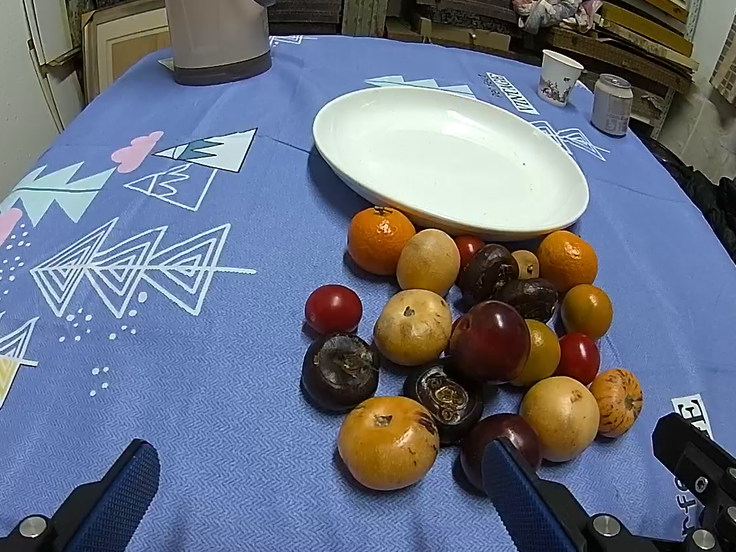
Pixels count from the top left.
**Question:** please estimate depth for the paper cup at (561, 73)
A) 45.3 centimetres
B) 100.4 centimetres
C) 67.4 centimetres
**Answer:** A

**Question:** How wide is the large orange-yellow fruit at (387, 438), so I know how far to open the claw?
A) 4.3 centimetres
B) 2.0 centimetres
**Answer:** A

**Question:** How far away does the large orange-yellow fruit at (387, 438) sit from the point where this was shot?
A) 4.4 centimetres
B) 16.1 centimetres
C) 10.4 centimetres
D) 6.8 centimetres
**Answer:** B

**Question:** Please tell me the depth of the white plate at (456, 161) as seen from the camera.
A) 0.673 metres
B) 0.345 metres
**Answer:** B

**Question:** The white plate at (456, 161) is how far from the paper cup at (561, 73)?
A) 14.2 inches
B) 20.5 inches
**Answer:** A

